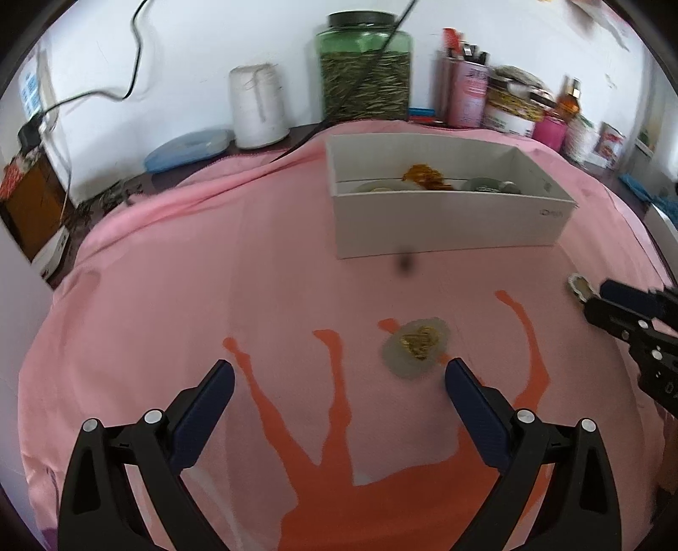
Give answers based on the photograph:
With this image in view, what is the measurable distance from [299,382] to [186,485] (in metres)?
0.082

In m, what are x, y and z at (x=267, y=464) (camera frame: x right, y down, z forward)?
(-0.032, 0.077, 0.092)

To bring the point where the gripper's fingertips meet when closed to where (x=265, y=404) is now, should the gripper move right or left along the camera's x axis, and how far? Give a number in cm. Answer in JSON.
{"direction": "left", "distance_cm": 3.4}

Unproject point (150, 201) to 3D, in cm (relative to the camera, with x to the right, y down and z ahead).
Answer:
(-18.7, -8.6, 19.6)

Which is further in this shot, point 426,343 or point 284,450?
point 426,343

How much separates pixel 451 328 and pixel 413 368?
32 millimetres

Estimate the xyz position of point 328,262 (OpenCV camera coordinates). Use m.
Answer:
(-0.007, -0.016, 0.161)

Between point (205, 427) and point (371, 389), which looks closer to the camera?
point (205, 427)

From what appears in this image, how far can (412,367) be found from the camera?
11.8 cm

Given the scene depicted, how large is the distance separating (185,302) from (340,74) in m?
0.294

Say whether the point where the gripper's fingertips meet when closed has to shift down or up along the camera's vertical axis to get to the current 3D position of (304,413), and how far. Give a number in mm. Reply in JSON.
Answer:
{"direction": "down", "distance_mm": 21}

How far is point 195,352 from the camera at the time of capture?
0.127 metres

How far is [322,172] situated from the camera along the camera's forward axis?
22.4cm

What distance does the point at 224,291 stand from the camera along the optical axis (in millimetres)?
151

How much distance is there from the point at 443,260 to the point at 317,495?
5.83 inches

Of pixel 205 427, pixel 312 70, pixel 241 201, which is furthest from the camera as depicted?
pixel 312 70

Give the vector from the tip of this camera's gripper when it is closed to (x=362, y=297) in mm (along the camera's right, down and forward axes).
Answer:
(13, -30, 13)

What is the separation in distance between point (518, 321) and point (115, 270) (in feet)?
1.034

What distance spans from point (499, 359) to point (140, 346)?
211 millimetres

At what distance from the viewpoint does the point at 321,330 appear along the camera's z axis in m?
0.133

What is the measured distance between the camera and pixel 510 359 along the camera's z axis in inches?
4.51

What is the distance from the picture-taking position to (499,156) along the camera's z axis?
0.625 feet

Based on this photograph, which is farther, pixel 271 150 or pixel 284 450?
pixel 271 150

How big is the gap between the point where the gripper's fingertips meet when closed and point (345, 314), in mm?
23

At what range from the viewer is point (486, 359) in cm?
11.6

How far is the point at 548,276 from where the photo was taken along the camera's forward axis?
0.145 meters

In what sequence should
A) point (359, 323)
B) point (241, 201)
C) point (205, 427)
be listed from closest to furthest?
point (205, 427) → point (359, 323) → point (241, 201)
